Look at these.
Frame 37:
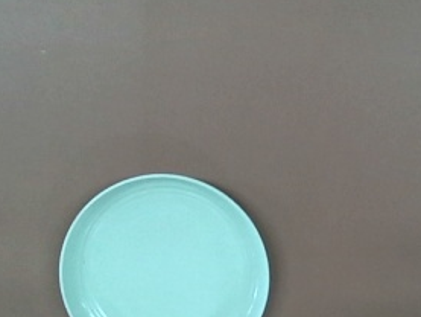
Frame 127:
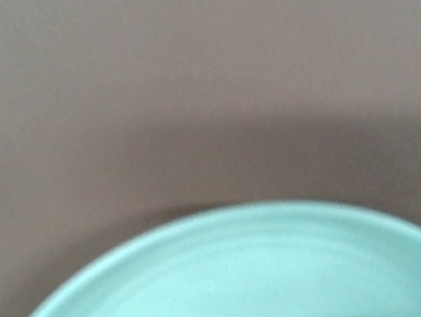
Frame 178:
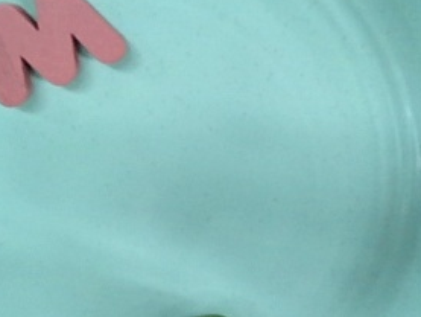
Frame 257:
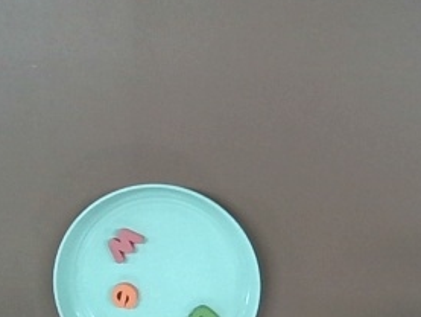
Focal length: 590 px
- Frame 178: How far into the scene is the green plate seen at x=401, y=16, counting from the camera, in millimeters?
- about 150 millimeters
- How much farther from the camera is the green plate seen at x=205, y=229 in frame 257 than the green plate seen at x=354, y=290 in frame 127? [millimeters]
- 372 millimeters
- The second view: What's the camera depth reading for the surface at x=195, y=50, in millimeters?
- about 187 millimeters
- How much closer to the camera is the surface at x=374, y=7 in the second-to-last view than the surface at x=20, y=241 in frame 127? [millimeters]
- 41 millimeters
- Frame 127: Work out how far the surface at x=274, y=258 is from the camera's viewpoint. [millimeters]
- about 193 millimeters
